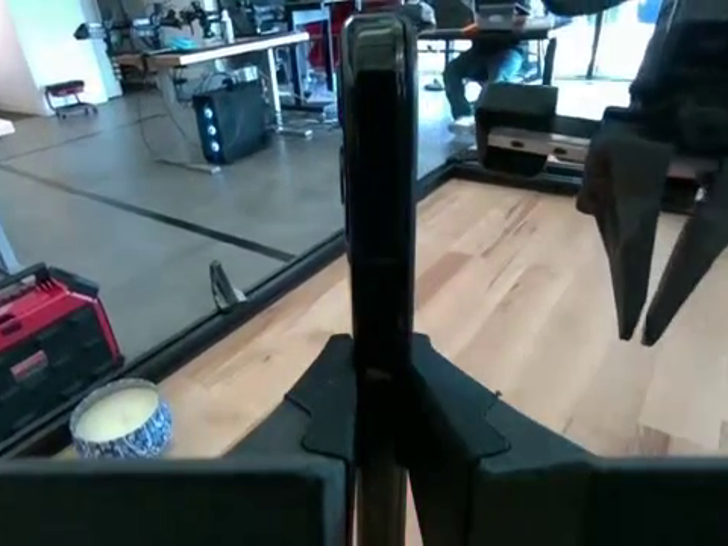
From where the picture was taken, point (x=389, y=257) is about 0.081 m away.
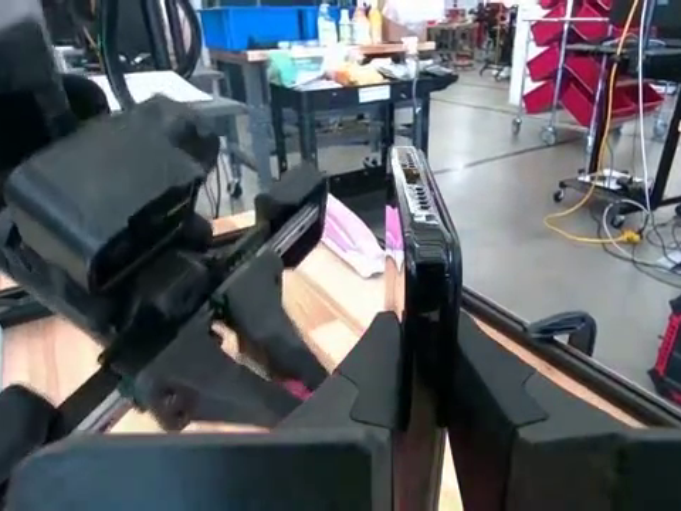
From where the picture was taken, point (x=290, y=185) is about 0.227 m away.
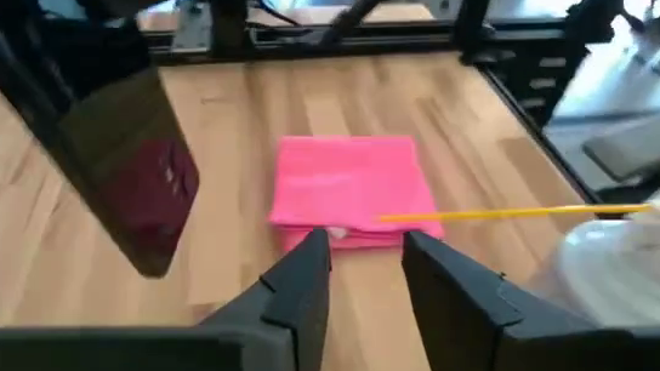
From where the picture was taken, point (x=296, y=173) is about 0.414 m away.
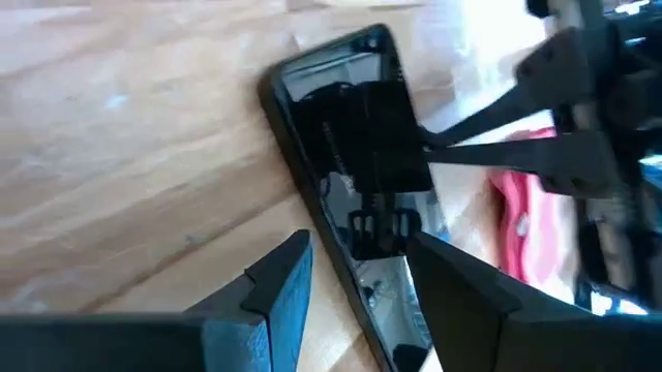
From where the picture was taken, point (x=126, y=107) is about 0.089 m away.
